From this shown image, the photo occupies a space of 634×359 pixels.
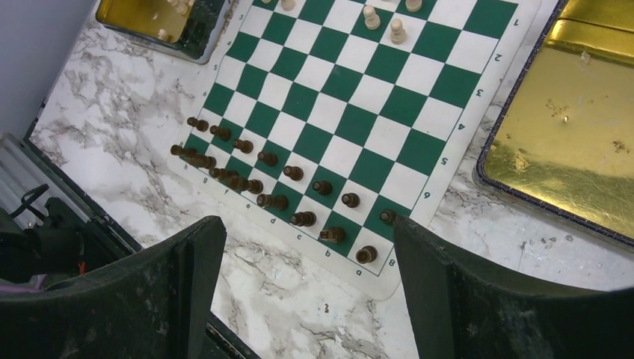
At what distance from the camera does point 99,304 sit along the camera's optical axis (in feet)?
0.21

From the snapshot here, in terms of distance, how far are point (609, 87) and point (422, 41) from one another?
166 millimetres

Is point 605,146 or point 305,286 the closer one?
point 605,146

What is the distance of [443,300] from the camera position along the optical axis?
8.8 cm

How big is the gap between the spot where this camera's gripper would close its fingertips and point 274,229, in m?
0.23

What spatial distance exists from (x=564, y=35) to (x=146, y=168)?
19.83 inches

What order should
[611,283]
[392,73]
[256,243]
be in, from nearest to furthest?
1. [611,283]
2. [392,73]
3. [256,243]

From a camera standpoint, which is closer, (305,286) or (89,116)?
(305,286)

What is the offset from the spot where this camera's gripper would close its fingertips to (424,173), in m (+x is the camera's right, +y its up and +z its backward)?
(0.109, 0.026, -0.170)

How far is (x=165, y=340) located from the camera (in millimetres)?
94

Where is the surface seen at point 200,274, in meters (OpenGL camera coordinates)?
(-0.043, -0.034, -0.119)

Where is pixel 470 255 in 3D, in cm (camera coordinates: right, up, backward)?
(4.4, -2.1, -9.4)

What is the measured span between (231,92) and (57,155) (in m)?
0.34

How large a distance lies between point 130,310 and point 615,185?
0.34 meters

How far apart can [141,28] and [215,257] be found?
0.48m

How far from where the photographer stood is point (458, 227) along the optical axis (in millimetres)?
304

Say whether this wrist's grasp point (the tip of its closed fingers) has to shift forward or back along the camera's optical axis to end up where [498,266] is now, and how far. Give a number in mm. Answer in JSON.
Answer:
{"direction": "back", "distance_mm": 64}

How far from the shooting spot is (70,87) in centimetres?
53.5

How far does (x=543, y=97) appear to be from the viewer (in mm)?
288

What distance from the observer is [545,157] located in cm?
28.2

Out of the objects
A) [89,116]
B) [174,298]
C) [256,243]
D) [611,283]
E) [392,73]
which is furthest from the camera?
[89,116]

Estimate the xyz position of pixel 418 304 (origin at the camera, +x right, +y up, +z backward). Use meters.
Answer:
(0.035, -0.043, -0.113)

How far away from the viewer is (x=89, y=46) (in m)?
0.53

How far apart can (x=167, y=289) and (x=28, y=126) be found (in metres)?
0.72

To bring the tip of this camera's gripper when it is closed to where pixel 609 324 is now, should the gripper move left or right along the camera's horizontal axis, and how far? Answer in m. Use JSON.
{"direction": "right", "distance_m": 0.043}

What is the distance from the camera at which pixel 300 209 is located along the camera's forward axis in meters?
0.36

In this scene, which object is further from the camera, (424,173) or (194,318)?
(424,173)
